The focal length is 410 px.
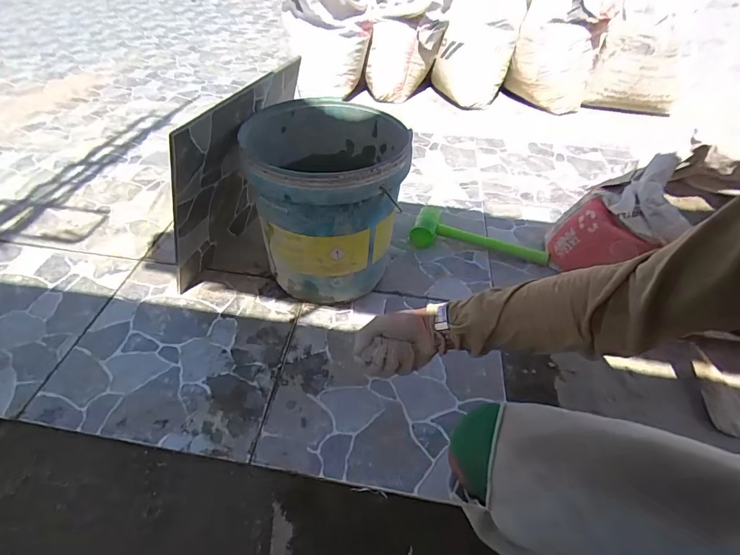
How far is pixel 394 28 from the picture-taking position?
136.3 centimetres

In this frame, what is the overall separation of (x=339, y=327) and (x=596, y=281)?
485 millimetres

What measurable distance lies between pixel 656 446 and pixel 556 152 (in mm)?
1127

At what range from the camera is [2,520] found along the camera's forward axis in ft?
1.788

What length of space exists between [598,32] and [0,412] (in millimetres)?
1917

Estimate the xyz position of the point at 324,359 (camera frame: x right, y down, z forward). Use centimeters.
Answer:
(-8.7, 15.6, 77.3)

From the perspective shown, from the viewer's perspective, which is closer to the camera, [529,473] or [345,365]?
[529,473]

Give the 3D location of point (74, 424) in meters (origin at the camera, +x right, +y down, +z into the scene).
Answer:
(-0.487, 0.242, 0.646)

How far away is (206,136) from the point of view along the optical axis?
0.652m

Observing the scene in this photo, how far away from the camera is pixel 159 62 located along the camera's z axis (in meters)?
1.669

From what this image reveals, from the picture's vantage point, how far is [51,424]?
2.102ft

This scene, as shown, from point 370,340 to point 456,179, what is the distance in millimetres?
762

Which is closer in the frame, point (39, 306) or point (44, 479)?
point (44, 479)

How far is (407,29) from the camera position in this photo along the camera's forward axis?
4.619ft

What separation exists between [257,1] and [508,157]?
1843mm

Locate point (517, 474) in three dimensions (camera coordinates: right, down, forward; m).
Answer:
(0.154, 0.208, 0.448)

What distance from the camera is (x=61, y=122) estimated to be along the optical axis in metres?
1.315

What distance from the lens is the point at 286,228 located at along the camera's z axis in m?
0.728

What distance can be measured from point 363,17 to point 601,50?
833mm

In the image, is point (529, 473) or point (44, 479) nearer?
point (529, 473)

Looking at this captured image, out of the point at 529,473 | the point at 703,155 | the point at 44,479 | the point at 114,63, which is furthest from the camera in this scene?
the point at 114,63

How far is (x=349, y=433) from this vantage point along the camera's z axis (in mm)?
673

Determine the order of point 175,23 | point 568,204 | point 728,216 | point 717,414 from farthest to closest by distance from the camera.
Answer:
point 175,23 → point 568,204 → point 717,414 → point 728,216
